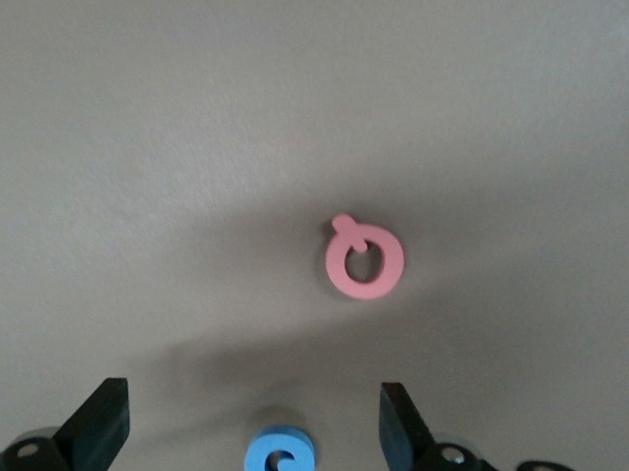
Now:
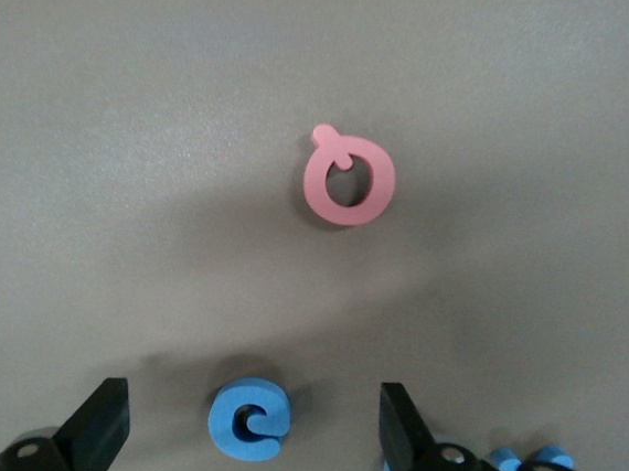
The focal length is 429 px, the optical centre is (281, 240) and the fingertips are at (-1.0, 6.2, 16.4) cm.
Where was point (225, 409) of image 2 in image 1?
[258, 454]
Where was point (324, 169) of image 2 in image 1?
[343, 252]
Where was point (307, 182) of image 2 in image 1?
[328, 262]
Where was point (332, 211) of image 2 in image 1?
[349, 286]
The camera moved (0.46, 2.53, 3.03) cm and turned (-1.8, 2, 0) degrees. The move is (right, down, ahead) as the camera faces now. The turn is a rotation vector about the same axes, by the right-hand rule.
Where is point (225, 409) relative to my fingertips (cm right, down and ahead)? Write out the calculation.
Same point in image 1: (258, 454)
Lens distortion: small
With the camera's turn undone = (258, 454) rotated by (1.8, -2, 0) degrees = (243, 438)
Parallax in y = 438 − 409 = 29 px
Pixels from centre = 438 − 240 = 198 px
Depth = (focal length × move down − pixels from centre × move ahead) / parallax = (429 × 2.53 − 198 × 3.03) / 29 = (1085.37 − 599.94) / 29 = 485.43 / 29 = 16.7 cm
Right of the camera = (x − centre x) × depth / focal length = (225 − 281) × 16.7 / 429 = -2.2 cm
Down from the camera = (y − centre y) × depth / focal length = (409 − 240) × 16.7 / 429 = 6.6 cm
From the fingertips = (right, down, depth) − fingertips = (-2.2, 6.6, 16.7) − (-1.0, 6.2, 16.4) = (-1.2, 0.4, 0.3) cm
Between the fingers? yes
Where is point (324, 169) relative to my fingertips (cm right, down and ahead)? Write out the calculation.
Same point in image 1: (343, 252)
Lens distortion: small
With the camera's turn undone = (343, 252) rotated by (1.8, -2, 0) degrees = (328, 238)
Parallax in y = 238 − 169 = 69 px
Pixels from centre = 238 − 240 = -2 px
Depth = (focal length × move down − pixels from centre × move ahead) / parallax = (429 × 2.53 − (-2) × 3.03) / 69 = (1085.37 − (-6.06)) / 69 = 1091.43 / 69 = 15.8 cm
Right of the camera = (x − centre x) × depth / focal length = (324 − 281) × 15.8 / 429 = 1.6 cm
Down from the camera = (y − centre y) × depth / focal length = (169 − 240) × 15.8 / 429 = -2.6 cm
From the fingertips = (right, down, depth) − fingertips = (1.6, -2.6, 15.8) − (-1.0, 6.2, 16.4) = (2.6, -8.8, -0.6) cm
Between the fingers? no
